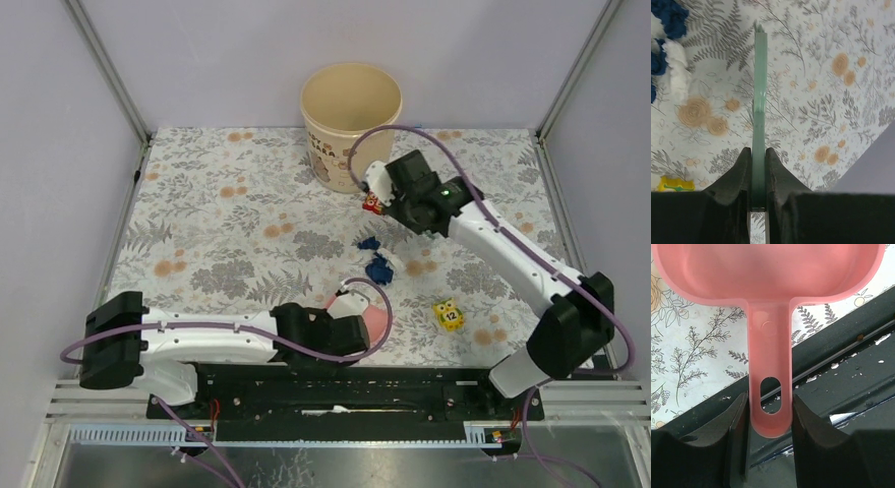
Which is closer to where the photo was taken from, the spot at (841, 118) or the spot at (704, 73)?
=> The spot at (704, 73).
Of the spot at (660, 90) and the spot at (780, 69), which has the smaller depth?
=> The spot at (660, 90).
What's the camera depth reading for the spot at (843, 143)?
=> About 488 millimeters.
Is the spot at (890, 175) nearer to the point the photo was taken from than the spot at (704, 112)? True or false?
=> False.
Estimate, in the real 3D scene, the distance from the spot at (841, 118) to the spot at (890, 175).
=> About 215 millimeters.
